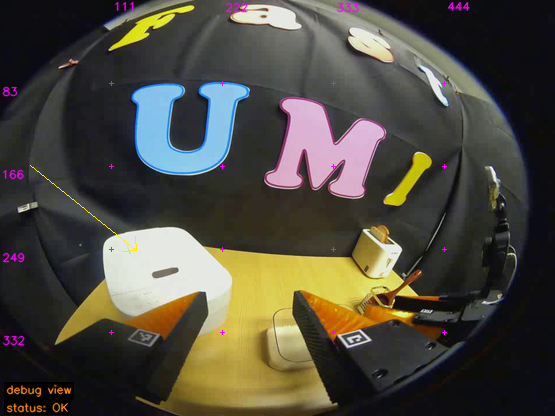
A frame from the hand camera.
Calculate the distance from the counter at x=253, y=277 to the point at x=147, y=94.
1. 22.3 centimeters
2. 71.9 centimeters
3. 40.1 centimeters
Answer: 2
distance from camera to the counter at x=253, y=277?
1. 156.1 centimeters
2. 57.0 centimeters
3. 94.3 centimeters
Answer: 2
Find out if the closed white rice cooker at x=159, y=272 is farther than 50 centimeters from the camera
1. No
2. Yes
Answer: 1
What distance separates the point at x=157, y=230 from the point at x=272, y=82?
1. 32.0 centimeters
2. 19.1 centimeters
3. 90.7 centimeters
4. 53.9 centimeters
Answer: 4
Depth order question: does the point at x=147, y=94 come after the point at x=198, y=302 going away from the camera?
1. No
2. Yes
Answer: 2
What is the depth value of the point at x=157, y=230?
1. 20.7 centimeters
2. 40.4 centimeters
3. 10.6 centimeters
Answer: 2
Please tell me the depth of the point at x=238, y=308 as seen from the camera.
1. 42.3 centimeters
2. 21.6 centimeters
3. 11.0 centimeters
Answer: 1
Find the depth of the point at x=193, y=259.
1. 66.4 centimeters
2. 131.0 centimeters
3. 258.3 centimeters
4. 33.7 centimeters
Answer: 4
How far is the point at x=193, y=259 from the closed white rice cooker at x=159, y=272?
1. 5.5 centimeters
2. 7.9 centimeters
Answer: 2
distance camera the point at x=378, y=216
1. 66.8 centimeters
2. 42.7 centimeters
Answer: 1
